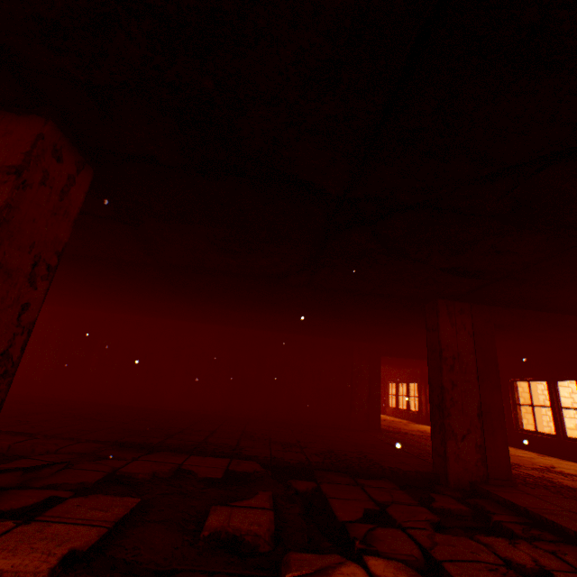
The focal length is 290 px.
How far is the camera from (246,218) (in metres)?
3.28

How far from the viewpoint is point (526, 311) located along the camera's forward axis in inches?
195

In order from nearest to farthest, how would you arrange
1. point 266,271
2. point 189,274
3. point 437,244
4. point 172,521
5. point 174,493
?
point 172,521 < point 174,493 < point 437,244 < point 266,271 < point 189,274

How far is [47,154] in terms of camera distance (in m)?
2.14

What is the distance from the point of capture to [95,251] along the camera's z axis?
15.0 feet

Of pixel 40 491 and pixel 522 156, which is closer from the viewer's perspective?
pixel 522 156

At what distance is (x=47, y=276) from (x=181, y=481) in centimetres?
244

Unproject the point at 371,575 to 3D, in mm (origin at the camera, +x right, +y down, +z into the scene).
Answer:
(511, 1760, 1769)

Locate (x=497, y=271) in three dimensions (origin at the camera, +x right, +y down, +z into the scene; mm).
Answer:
(2676, -214, 3699)

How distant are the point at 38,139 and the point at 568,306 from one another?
6.92 m

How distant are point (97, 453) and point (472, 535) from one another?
13.5ft

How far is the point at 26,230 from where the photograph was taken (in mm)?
2047

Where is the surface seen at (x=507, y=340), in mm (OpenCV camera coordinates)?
(5473, 1298, 7223)

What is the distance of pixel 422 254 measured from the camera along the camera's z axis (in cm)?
351

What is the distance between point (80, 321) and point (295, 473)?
28.1ft

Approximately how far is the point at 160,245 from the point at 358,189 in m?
3.01

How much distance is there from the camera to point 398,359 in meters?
12.7

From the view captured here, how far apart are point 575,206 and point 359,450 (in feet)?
16.0

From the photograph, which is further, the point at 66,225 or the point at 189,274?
the point at 189,274

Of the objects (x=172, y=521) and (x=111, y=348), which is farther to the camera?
(x=111, y=348)

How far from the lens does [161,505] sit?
248 cm

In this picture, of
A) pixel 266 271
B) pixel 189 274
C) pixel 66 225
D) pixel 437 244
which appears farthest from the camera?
pixel 189 274

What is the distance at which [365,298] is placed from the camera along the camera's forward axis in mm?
5309
